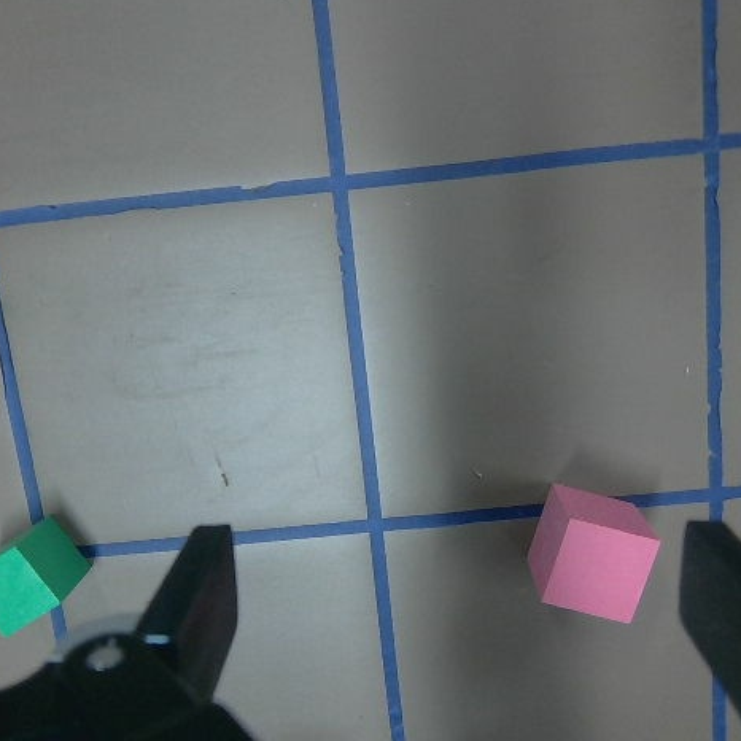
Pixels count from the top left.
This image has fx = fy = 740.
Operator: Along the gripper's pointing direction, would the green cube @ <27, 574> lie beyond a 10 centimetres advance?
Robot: Yes.
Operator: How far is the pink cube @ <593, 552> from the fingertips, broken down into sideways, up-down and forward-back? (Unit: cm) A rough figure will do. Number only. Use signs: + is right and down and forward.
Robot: [10, 14, 28]
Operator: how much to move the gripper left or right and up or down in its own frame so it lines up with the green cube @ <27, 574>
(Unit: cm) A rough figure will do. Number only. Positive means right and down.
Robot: [-26, 16]
